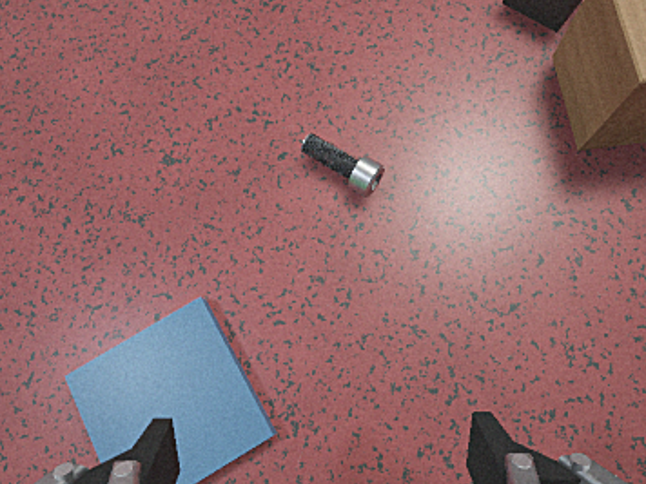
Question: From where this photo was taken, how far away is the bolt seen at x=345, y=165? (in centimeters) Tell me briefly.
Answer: Estimated at 24.2 centimetres.

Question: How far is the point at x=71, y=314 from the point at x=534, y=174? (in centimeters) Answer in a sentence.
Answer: I'd say 25.2 centimetres.

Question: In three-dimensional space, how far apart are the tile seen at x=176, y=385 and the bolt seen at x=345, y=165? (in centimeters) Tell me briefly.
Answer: Roughly 13.5 centimetres in a straight line.

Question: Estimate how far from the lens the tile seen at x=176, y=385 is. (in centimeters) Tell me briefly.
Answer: Depth: 21.9 centimetres.

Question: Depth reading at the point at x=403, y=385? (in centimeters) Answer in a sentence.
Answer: It's 22.0 centimetres away.

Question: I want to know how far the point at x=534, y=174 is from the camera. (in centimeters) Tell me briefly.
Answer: Close to 24.7 centimetres.

